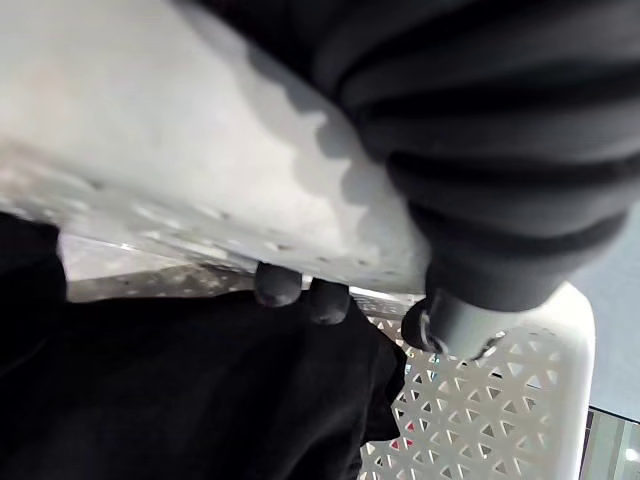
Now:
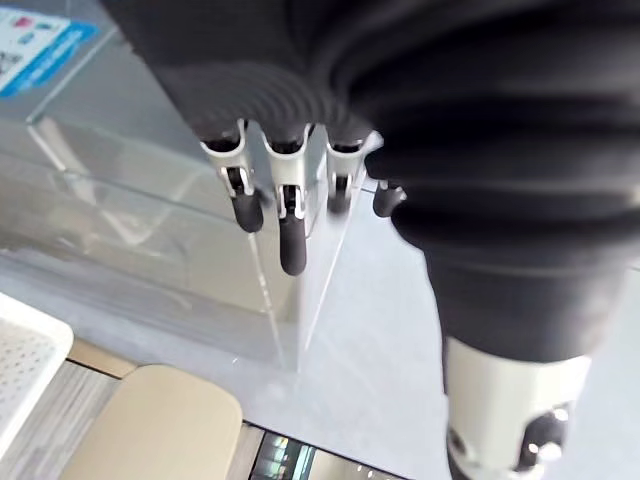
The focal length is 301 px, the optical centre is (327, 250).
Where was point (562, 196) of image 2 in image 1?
moved
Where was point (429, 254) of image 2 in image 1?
on the gripper
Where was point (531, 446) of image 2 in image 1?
moved
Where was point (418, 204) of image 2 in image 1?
on the gripper
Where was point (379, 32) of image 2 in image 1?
on the gripper
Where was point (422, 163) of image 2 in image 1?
on the gripper
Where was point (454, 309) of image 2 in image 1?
on the gripper
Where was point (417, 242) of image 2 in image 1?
on the gripper
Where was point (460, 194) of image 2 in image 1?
on the gripper
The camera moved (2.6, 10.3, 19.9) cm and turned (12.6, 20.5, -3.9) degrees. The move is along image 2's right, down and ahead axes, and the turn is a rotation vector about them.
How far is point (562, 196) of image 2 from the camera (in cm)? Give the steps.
Same point in image 1: it moved, so can't triangulate
Depth ≈ 5.2 cm
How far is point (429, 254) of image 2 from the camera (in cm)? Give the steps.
Same point in image 1: it moves with the camera, so can't triangulate
Depth ≈ 7.2 cm
